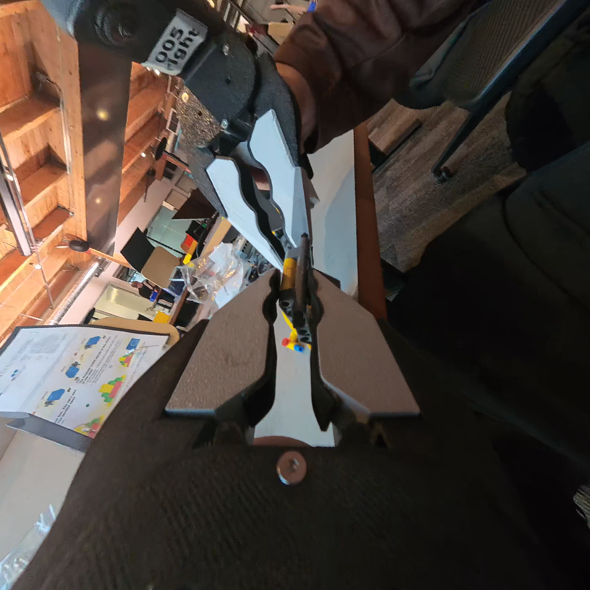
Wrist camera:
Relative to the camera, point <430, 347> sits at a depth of 245mm.
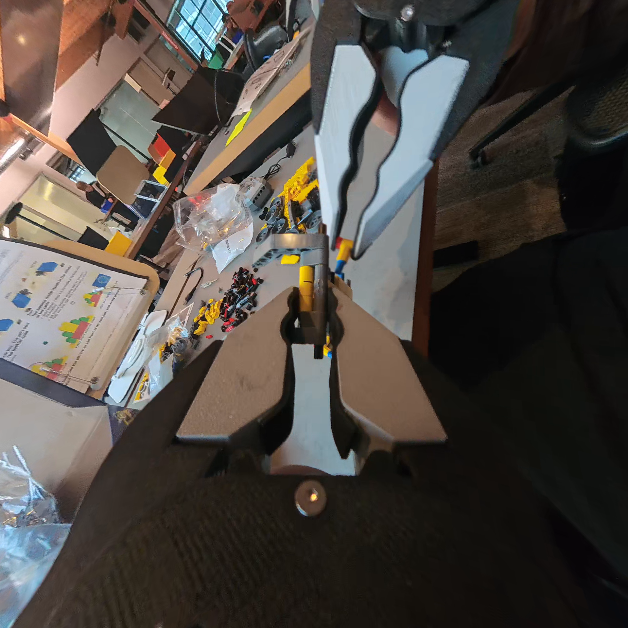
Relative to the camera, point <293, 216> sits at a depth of 377mm.
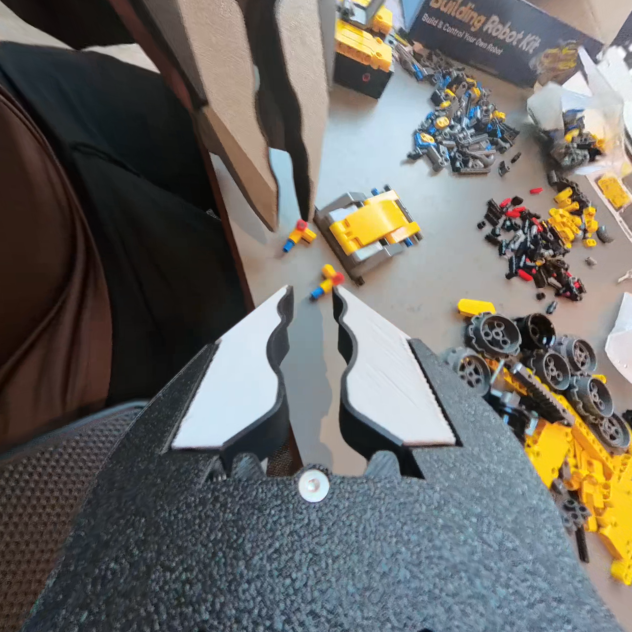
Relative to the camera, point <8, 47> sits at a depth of 251mm.
